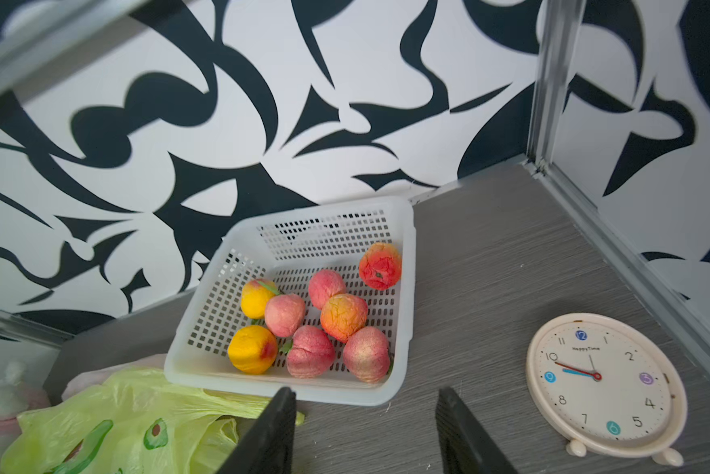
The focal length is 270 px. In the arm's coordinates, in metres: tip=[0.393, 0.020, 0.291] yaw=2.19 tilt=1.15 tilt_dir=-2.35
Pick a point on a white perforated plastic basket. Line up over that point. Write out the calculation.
White perforated plastic basket: at (335, 394)
Going straight down, the gripper lands at: (462, 448)
Offset right in the picture ~ -0.107 m
Offset up in the picture ~ 0.038 m
Picture right, in the arm's axes = (cos(yaw), sin(yaw)) = (cos(2.19), sin(2.19)) = (-0.580, 0.814)
Picture up, in the arm's axes = (-sin(yaw), cos(yaw)) = (-0.814, -0.580)
Move = offset right * picture right + offset up * picture up = -0.107 * (-0.580, 0.814) + 0.038 * (-0.814, -0.580) = (0.031, -0.109) m
New position = tip + move = (0.393, 0.020) + (0.031, -0.109) = (0.424, -0.089) m
Distance to move = sqrt(0.031**2 + (-0.109)**2) = 0.113 m
Lined up already (within 0.02 m)? 0.113 >= 0.02, so no
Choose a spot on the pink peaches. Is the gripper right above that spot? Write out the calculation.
Pink peaches: at (364, 353)
Going straight down, the gripper lands at: (462, 448)
Offset right in the picture ~ -0.094 m
Offset up in the picture ~ 0.087 m
Picture right, in the arm's axes = (cos(yaw), sin(yaw)) = (cos(2.19), sin(2.19)) = (-0.580, 0.814)
Picture up, in the arm's axes = (-sin(yaw), cos(yaw)) = (-0.814, -0.580)
Move = offset right * picture right + offset up * picture up = -0.094 * (-0.580, 0.814) + 0.087 * (-0.814, -0.580) = (-0.016, -0.127) m
New position = tip + move = (0.393, 0.020) + (-0.016, -0.127) = (0.377, -0.107) m
Distance to move = sqrt((-0.016)**2 + (-0.127)**2) = 0.128 m
Lined up (within 0.02 m)? 0.128 >= 0.02, so no
